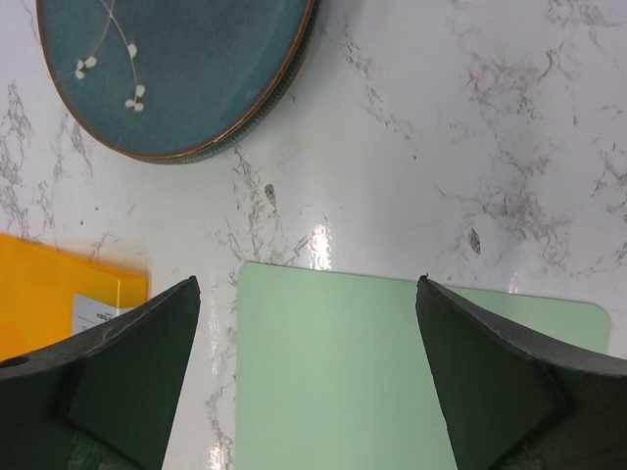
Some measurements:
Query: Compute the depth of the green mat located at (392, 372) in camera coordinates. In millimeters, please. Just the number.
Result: 234
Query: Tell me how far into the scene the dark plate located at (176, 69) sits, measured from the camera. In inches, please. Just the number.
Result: 9.9
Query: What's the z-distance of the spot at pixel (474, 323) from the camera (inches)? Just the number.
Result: 3.8
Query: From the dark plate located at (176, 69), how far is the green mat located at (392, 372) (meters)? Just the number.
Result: 0.238
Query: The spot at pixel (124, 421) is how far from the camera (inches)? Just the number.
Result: 3.6
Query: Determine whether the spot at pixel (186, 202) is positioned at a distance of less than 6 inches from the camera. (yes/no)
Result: No
